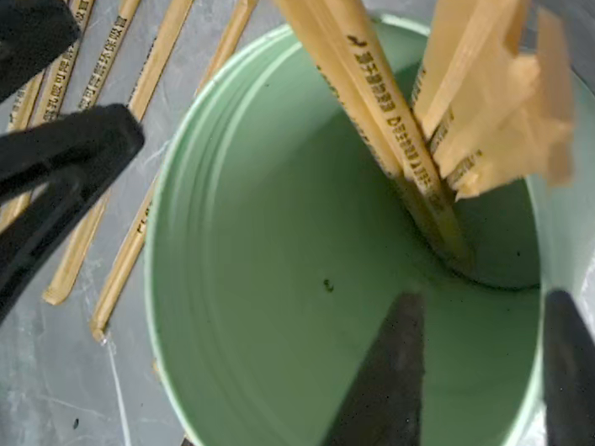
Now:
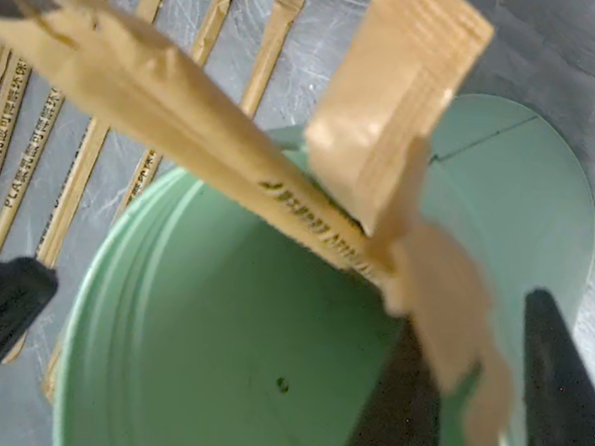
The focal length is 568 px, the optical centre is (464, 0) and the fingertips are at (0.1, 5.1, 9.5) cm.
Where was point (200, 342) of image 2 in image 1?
[261, 225]
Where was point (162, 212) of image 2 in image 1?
[246, 79]
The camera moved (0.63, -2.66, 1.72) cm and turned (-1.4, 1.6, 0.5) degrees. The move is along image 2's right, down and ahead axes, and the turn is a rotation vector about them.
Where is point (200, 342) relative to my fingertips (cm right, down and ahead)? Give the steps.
Same point in image 1: (261, 225)
Lens distortion: small
Corrected for the turn = (261, 225) rotated by (1.4, -1.6, -0.5) degrees = (247, 213)
Parallax in y = 213 - 342 = -129 px
Pixels from centre = 213 - 0 = 213 px
Depth = (focal length × move down - pixels from centre × move ahead) / parallax = (568 × (-2.66) - 213 × 1.72) / (-129) = (-1510.88 - 366.36) / (-129) = -1877.24 / (-129) = 14.6 cm
Right of the camera ≈ -6.8 cm
Down from the camera ≈ 8.2 cm
From the fingertips = (right, down, depth) - fingertips = (-6.8, 8.2, 14.6) - (0.1, 5.1, 9.5) = (-6.9, 3.1, 5.1) cm
Would closing now pinch that exact spot? no
